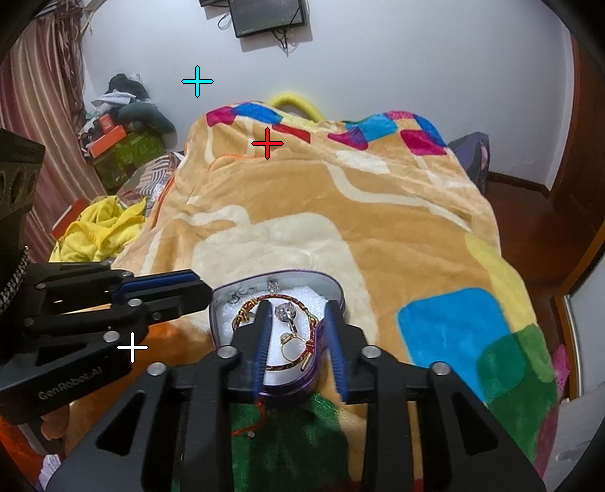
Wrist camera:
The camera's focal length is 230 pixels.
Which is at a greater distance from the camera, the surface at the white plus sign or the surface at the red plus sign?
the surface at the red plus sign

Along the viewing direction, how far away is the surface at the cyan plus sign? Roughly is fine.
44 inches

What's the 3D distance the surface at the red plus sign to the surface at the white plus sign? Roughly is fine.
20 inches

